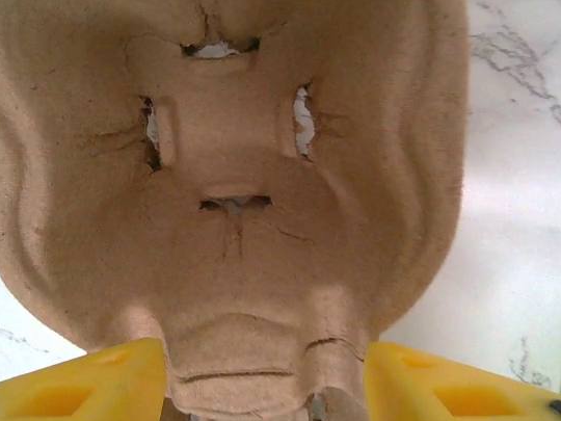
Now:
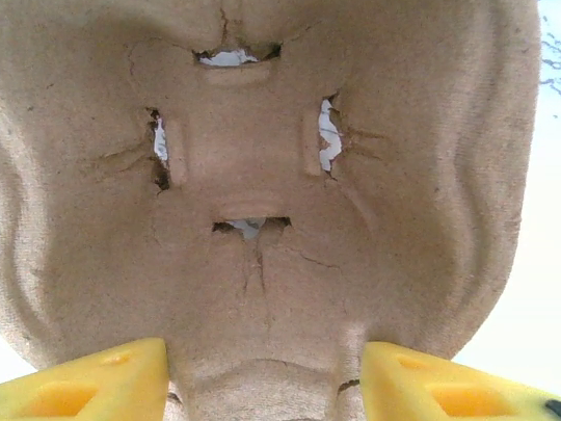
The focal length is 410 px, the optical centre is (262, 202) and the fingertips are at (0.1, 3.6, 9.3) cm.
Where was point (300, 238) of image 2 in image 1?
[279, 215]
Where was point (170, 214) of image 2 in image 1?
[161, 192]
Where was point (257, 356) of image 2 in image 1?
[229, 310]
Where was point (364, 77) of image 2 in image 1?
[330, 65]
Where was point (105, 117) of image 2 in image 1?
[101, 101]
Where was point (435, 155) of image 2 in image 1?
[382, 127]
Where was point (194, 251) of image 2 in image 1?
[182, 225]
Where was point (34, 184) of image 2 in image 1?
[36, 152]
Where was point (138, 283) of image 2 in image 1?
[130, 251]
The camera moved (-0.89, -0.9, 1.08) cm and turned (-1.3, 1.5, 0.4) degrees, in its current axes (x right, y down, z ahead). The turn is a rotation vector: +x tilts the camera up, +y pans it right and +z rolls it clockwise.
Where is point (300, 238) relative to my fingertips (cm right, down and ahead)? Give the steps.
Same point in image 1: (279, 215)
Lens distortion: small
Corrected for the turn = (279, 215) rotated by (1.3, -1.5, -0.4) degrees = (268, 206)
Parallax in x = 268 - 300 = -32 px
Pixels from centre = 268 - 262 = 6 px
Depth = (focal length * move right - pixels from centre * move ahead) / parallax = (410 * (-0.89) - 6 * 1.08) / (-32) = (-364.9 - 6.48) / (-32) = -371.38 / (-32) = 11.6 cm
Right of the camera = (x - centre x) * depth / focal length = (300 - 262) * 11.6 / 410 = 1.1 cm
Down from the camera = (y - centre y) * depth / focal length = (238 - 202) * 11.6 / 410 = 1.0 cm
Offset = (right, down, depth) - fingertips = (1.1, 1.0, 11.6) - (0.1, 3.6, 9.3) = (1.0, -2.6, 2.3) cm
Between the fingers? no
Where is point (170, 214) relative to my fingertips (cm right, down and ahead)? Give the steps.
Same point in image 1: (161, 192)
Lens distortion: small
Corrected for the turn = (161, 192) rotated by (1.3, -1.5, -0.4) degrees = (149, 183)
Parallax in y = 183 - 214 = -31 px
Pixels from centre = 183 - 202 = -19 px
Depth = (focal length * move down - pixels from centre * move ahead) / parallax = (410 * (-0.9) - (-19) * 1.08) / (-31) = (-369 - (-20.52)) / (-31) = -348.48 / (-31) = 11.2 cm
Right of the camera = (x - centre x) * depth / focal length = (170 - 262) * 11.2 / 410 = -2.5 cm
Down from the camera = (y - centre y) * depth / focal length = (214 - 202) * 11.2 / 410 = 0.3 cm
Offset = (right, down, depth) - fingertips = (-2.5, 0.3, 11.2) - (0.1, 3.6, 9.3) = (-2.6, -3.3, 1.9) cm
Between the fingers? no
